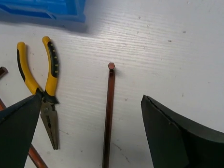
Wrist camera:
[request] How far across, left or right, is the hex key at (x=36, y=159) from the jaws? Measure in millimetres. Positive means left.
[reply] +85
